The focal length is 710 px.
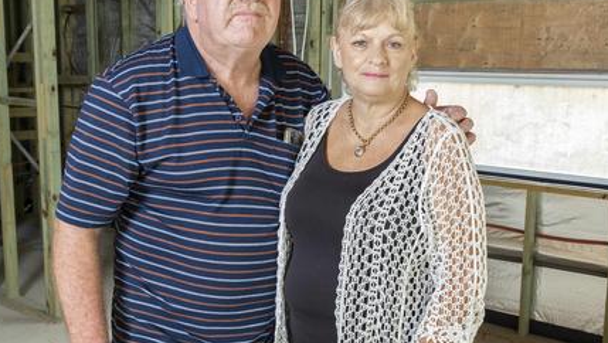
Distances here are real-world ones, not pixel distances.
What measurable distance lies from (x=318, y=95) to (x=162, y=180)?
47 centimetres

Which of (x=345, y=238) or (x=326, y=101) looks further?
(x=326, y=101)

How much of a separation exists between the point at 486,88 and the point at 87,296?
106 inches

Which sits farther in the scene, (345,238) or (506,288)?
(506,288)

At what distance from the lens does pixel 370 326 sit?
1305 millimetres

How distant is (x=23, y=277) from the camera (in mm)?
4473

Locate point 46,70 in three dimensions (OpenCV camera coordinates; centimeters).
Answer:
(-123, -48, 337)

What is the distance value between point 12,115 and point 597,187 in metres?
4.14

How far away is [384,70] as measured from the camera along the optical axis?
53.3 inches

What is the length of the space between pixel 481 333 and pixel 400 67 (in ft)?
8.88

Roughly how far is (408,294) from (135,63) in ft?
2.17

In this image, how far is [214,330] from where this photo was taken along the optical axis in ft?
4.58

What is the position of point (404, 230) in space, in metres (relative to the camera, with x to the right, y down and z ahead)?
(0.18, 0.11, 1.27)

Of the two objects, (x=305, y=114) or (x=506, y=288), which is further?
(x=506, y=288)

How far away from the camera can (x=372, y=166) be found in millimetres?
1321

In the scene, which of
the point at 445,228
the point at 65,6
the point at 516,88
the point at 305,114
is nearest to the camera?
the point at 445,228

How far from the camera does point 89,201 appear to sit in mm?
1277

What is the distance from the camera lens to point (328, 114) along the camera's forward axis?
1491 mm

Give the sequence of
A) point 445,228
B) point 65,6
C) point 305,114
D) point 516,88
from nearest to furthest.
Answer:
point 445,228 → point 305,114 → point 516,88 → point 65,6

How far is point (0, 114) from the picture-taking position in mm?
3801

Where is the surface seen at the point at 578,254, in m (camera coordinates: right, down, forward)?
(1.37, 0.41, 3.51)

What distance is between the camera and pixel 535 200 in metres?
3.55

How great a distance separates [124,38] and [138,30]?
0.13 meters
